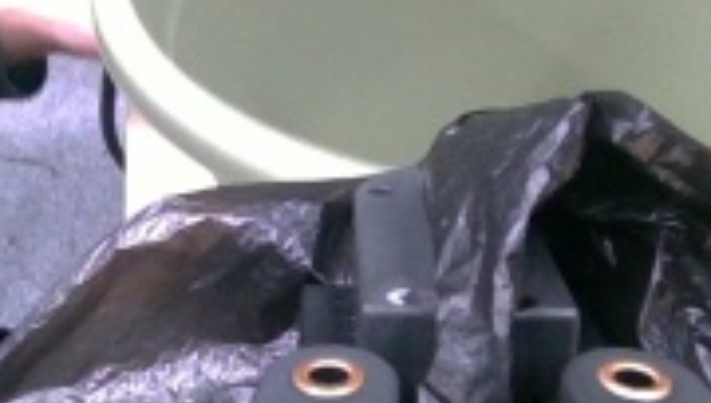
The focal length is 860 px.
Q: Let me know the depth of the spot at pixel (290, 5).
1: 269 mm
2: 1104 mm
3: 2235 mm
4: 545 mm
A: 1
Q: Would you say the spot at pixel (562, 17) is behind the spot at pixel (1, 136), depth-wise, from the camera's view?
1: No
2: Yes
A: 1
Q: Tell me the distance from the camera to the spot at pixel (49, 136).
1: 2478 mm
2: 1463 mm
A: 2
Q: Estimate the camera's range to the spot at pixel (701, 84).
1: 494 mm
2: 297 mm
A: 2
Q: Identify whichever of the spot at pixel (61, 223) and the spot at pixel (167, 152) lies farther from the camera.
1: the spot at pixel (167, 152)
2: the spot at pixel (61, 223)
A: 2
